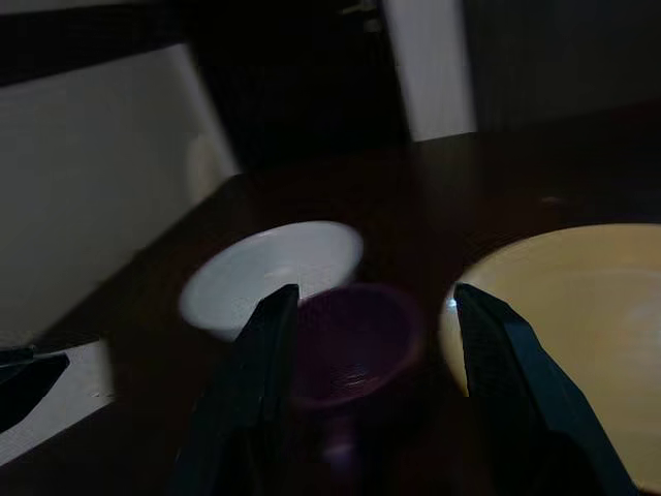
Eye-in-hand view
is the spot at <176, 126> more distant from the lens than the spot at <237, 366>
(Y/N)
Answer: Y.
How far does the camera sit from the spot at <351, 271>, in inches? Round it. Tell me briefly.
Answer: About 14 inches.
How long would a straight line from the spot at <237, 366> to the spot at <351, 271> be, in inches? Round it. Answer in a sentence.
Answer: They're about 11 inches apart.
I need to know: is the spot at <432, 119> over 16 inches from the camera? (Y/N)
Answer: Y.
